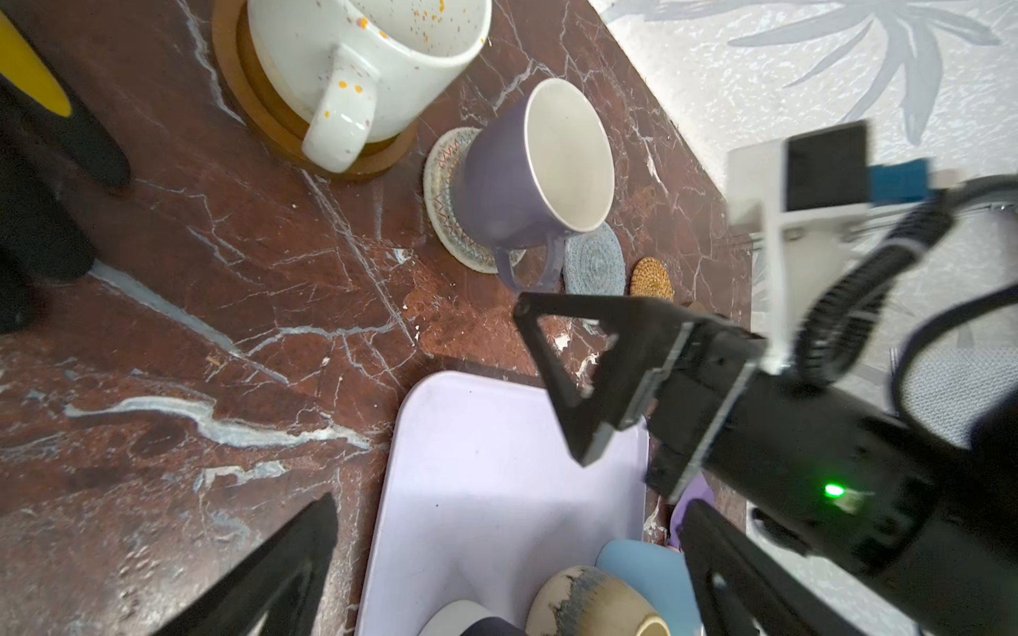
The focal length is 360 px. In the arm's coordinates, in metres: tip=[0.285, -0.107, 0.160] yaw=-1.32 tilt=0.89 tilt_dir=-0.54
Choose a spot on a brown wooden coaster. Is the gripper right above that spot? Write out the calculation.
Brown wooden coaster: pixel (273, 120)
Going straight down, the gripper lands at: (328, 435)
Offset right in the image ≈ -0.038 m
Offset up in the image ≈ 0.157 m
Image right, in the arm's axes = (cos(yaw), sin(yaw)) = (cos(-1.32), sin(-1.32)) = (0.248, -0.969)
Image up, in the arm's axes = (-sin(yaw), cos(yaw)) = (0.969, 0.248)
Move = offset right × image right + offset up × image up = -0.038 × (0.248, -0.969) + 0.157 × (0.969, 0.248) = (0.143, 0.076) m
New position = tip + move = (0.285, -0.107) + (0.143, 0.076) = (0.428, -0.031) m
Length of the move = √(0.143² + 0.076²) = 0.162 m
Lined up (within 0.02 m)? 0.162 ≥ 0.02, so no
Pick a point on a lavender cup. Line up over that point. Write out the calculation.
Lavender cup: pixel (532, 193)
Going straight down, the gripper lands at: (328, 435)
Offset right in the image ≈ 0.075 m
Offset up in the image ≈ 0.126 m
Image right, in the arm's axes = (cos(yaw), sin(yaw)) = (cos(-1.32), sin(-1.32)) = (0.248, -0.969)
Image up, in the arm's axes = (-sin(yaw), cos(yaw)) = (0.969, 0.248)
Move = offset right × image right + offset up × image up = 0.075 × (0.248, -0.969) + 0.126 × (0.969, 0.248) = (0.141, -0.041) m
New position = tip + move = (0.285, -0.107) + (0.141, -0.041) = (0.426, -0.148) m
Length of the move = √(0.141² + (-0.041)²) = 0.147 m
Lined up to begin with (within 0.02 m)? 0.147 ≥ 0.02, so no
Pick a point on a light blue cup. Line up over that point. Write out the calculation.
Light blue cup: pixel (648, 566)
Going straight down, the gripper lands at: (328, 435)
Offset right in the image ≈ 0.255 m
Offset up in the image ≈ -0.132 m
Image right, in the arm's axes = (cos(yaw), sin(yaw)) = (cos(-1.32), sin(-1.32)) = (0.248, -0.969)
Image up, in the arm's axes = (-sin(yaw), cos(yaw)) = (0.969, 0.248)
Move = offset right × image right + offset up × image up = 0.255 × (0.248, -0.969) + (-0.132) × (0.969, 0.248) = (-0.065, -0.280) m
New position = tip + move = (0.285, -0.107) + (-0.065, -0.280) = (0.220, -0.387) m
Length of the move = √((-0.065)² + (-0.280)²) = 0.287 m
Lined up to begin with (within 0.02 m)? 0.287 ≥ 0.02, so no
